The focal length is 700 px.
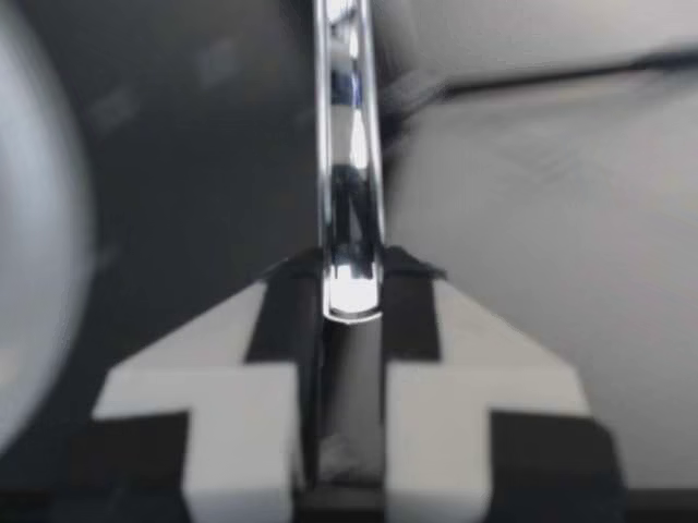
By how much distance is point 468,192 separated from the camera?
0.795m

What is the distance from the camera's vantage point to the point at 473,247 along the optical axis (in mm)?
724

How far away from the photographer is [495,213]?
2.474 feet

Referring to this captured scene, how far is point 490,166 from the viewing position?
2.679 feet
